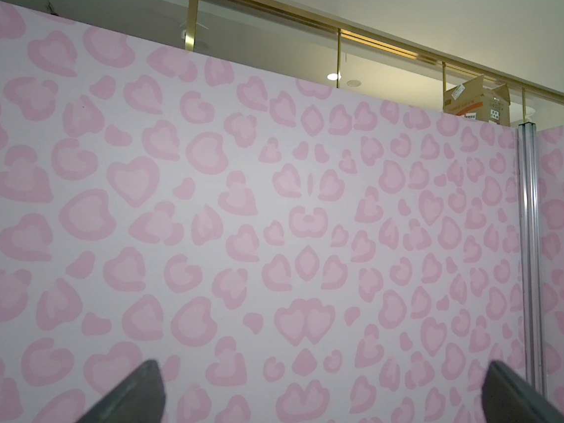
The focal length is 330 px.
Operator: how far away is the surface at (548, 5) from the camera in this shot
Measure in mm.
Robot: 1825
Operator: depth from camera for the surface at (157, 287)
Measure in mm.
Robot: 558
Operator: Find the distance between the surface at (25, 139) and the surface at (55, 99). Measure in mm.
Robot: 67
